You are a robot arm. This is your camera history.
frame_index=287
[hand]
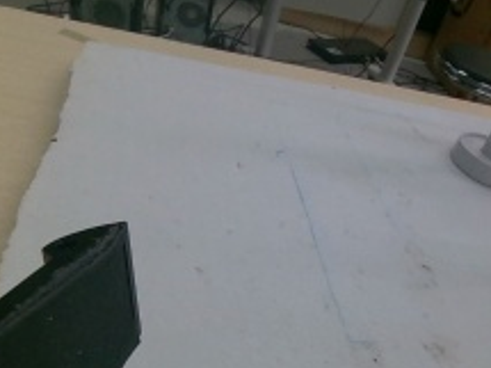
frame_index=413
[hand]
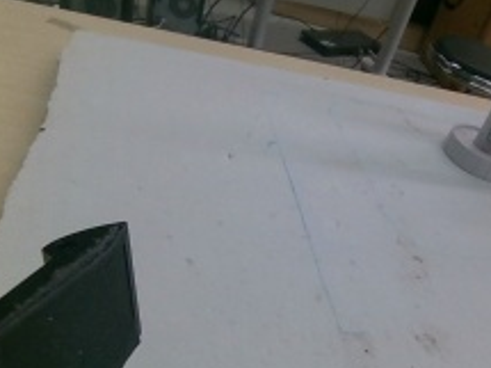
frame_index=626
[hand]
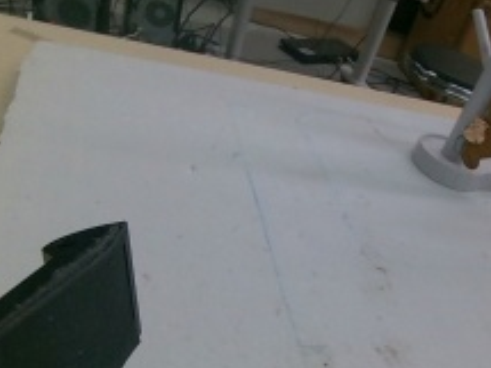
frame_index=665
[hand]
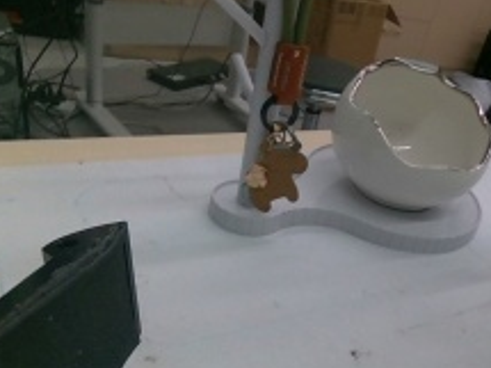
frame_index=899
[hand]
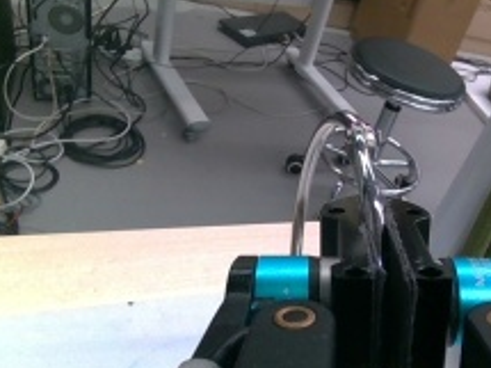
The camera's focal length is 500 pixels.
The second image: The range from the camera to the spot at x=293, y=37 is 2385mm.
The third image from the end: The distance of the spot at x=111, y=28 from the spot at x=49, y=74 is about 1349mm.
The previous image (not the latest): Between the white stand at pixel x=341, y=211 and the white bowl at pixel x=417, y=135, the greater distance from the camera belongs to the white bowl.
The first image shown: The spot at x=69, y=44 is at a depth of 419mm.
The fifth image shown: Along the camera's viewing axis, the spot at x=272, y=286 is 85mm out.
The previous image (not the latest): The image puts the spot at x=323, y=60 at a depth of 1531mm.
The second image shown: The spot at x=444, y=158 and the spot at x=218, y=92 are 173mm apart.
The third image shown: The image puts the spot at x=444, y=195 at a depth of 342mm.
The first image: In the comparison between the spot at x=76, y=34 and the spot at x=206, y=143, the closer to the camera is the spot at x=206, y=143.
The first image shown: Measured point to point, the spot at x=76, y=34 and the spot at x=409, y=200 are 302mm apart.
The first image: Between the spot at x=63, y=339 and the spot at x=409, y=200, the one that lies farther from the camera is the spot at x=409, y=200.
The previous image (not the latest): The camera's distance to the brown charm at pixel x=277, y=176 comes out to 355mm.
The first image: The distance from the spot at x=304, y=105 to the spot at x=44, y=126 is 177mm.
